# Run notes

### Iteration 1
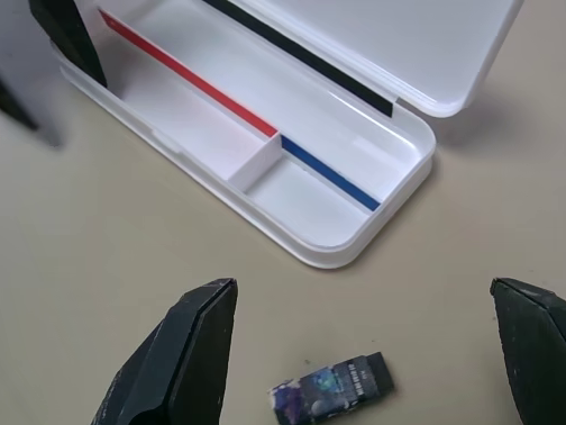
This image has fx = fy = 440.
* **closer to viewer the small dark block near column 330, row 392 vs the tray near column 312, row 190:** the small dark block

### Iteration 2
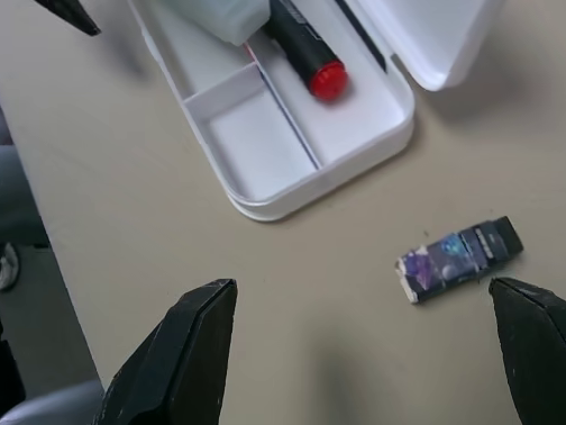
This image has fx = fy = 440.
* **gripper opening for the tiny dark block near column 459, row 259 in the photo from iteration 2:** 18 millimetres
